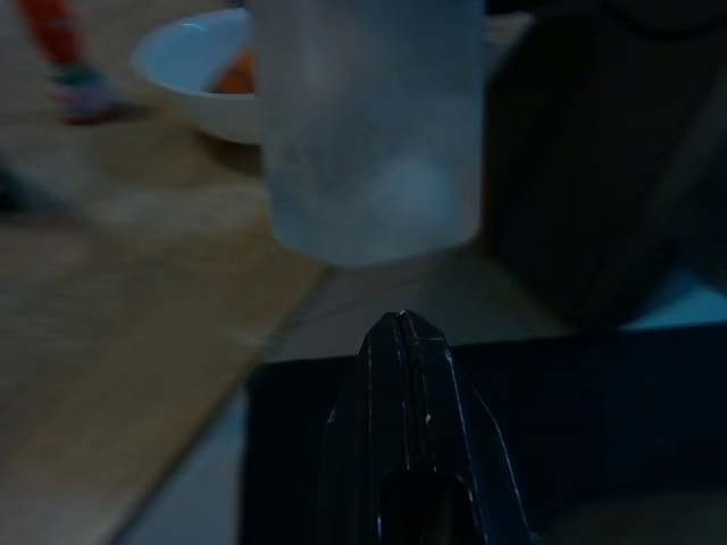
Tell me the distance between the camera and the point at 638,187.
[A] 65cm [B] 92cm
[B] 92cm
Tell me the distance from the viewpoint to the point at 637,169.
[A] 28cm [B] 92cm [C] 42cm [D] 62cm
[B] 92cm
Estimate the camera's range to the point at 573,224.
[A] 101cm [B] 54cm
[A] 101cm
